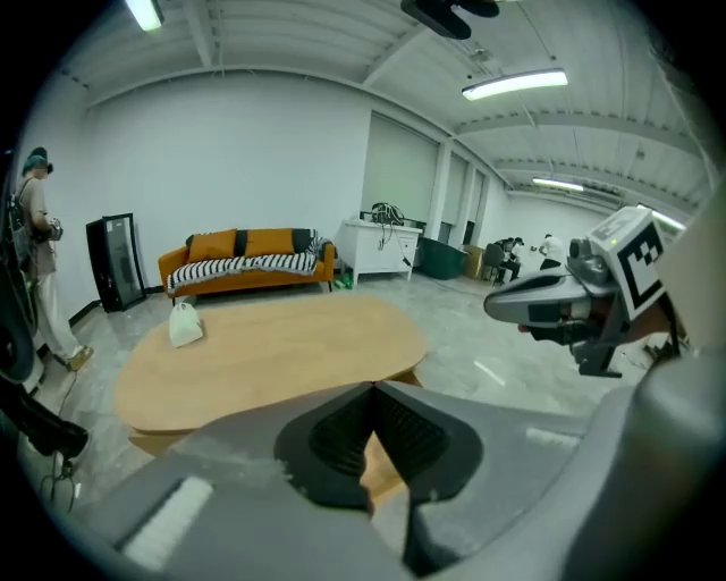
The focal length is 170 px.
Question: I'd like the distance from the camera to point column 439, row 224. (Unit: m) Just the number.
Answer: 2.93

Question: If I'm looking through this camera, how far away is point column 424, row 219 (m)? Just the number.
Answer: 2.88

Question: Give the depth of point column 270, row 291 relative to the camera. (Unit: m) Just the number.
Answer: 1.70

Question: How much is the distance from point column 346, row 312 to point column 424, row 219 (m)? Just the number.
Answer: 2.89

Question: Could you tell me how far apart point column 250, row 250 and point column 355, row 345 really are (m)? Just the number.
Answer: 1.69

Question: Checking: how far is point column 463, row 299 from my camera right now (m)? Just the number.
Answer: 2.09

